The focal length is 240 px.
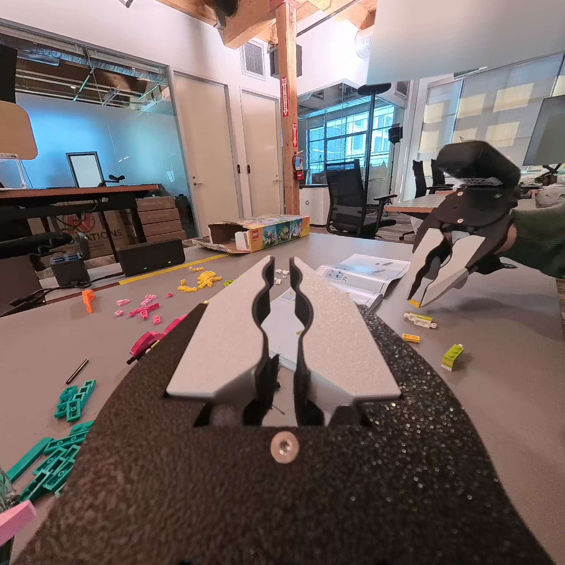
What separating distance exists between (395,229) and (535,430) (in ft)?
14.83

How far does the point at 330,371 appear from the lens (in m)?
0.07

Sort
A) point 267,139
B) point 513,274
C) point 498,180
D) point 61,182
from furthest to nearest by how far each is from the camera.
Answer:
point 267,139 > point 61,182 > point 513,274 > point 498,180

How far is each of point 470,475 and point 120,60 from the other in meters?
4.57

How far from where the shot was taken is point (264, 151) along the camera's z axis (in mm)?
4846

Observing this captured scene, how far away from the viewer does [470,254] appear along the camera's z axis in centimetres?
27.4

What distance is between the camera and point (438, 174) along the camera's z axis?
3.66 metres

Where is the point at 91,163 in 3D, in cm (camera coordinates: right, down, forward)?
(-157.3, -98.1, 194.8)

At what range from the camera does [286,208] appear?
391.7 cm

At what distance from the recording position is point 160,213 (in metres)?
3.72

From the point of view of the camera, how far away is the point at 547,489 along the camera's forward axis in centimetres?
13.1

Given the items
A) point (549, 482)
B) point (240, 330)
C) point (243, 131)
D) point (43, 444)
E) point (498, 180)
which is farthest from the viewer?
point (243, 131)

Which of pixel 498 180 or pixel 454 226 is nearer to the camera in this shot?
pixel 498 180

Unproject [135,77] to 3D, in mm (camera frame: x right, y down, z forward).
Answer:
(-1957, -2730, 3162)

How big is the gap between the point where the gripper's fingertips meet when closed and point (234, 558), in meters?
0.13

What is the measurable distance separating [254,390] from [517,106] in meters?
7.45

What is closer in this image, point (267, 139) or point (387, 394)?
point (387, 394)

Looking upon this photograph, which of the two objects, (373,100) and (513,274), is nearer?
(513,274)

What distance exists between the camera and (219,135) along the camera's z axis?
4.10m

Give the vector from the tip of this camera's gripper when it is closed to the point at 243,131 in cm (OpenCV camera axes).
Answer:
(-71.9, -275.1, 418.7)

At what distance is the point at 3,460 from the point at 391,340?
0.26 metres

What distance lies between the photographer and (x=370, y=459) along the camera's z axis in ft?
0.16

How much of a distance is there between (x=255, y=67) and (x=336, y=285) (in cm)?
542.1

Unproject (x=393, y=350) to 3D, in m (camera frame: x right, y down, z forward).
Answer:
(0.036, 0.022, 0.077)

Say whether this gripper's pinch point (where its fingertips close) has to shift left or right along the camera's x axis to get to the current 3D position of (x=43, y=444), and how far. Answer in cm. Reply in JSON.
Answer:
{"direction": "left", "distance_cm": 16.6}

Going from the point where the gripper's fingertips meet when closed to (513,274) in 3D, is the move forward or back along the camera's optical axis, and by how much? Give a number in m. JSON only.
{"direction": "forward", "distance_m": 0.250}

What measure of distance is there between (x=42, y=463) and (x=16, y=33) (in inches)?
168.84
